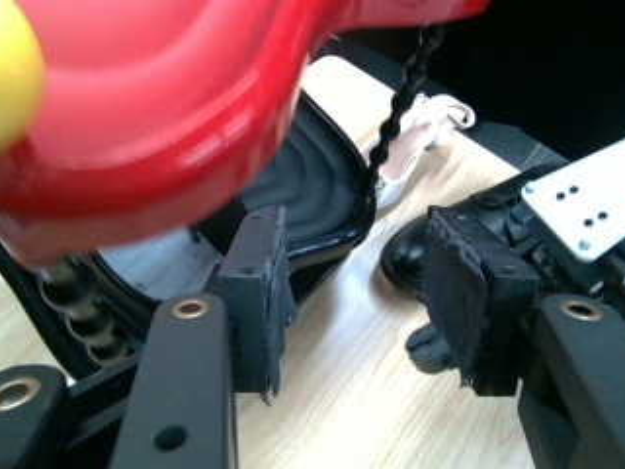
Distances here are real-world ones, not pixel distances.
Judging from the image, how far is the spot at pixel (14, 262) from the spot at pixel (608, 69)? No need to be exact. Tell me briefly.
Looks like 143 cm.
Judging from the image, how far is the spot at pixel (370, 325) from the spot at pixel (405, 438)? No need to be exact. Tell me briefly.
Looks like 11 cm.
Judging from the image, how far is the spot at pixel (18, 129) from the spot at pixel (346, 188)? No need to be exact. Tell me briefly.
Looks like 33 cm.
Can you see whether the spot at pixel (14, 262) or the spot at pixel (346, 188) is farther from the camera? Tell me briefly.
The spot at pixel (346, 188), I'd say.
